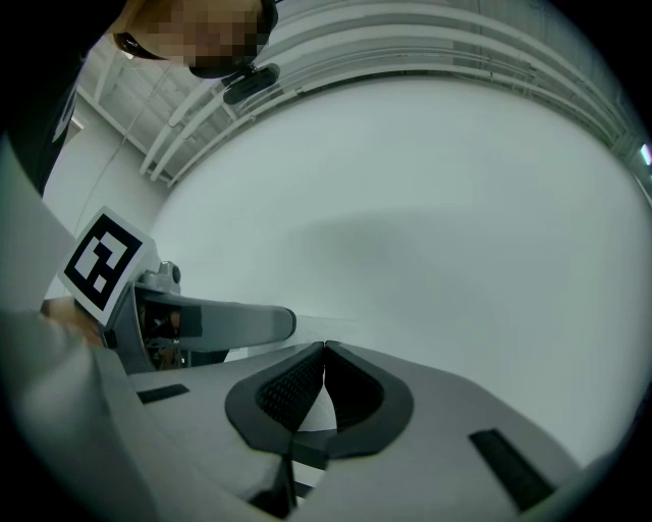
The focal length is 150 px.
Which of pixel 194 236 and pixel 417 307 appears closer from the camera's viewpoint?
pixel 417 307

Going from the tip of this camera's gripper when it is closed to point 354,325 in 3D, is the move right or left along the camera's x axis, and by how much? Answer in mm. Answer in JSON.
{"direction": "right", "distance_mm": 41}

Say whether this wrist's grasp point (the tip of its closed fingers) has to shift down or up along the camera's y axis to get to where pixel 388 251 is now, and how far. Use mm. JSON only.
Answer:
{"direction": "up", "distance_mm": 65}

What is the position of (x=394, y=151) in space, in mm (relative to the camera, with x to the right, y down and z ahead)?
(142, -227, 268)

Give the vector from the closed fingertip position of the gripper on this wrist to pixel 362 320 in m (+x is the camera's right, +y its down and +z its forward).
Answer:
(0.051, 0.023, 0.075)

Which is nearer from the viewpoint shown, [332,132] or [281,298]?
[281,298]

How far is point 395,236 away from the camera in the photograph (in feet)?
0.671

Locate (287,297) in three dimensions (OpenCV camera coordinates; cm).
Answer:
(-6.0, 5.7, 22.9)

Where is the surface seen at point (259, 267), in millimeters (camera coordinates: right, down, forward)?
(-127, 15, 274)

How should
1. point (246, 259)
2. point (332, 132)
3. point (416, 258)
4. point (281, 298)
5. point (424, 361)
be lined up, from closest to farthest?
point (424, 361)
point (416, 258)
point (281, 298)
point (246, 259)
point (332, 132)

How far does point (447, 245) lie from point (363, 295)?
0.436ft

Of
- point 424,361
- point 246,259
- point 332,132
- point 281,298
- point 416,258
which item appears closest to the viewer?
point 424,361

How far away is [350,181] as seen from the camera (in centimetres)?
27.1

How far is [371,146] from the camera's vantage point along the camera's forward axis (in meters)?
0.298

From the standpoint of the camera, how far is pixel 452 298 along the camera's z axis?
15.2cm

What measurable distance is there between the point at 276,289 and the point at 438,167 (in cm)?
35.7

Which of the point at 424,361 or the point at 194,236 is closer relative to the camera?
the point at 424,361

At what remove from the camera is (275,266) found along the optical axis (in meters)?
0.260

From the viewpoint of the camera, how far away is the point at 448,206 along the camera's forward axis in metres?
0.190

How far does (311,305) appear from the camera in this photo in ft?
0.692

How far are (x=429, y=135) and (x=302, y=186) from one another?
12.89 inches

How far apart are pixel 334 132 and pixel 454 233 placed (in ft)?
1.431

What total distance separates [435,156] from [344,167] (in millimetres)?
186

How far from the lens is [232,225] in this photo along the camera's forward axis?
0.368 m

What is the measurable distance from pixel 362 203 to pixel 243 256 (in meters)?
0.257

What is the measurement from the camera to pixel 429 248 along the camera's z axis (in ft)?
0.597

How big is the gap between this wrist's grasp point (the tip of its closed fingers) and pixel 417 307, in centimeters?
12.8
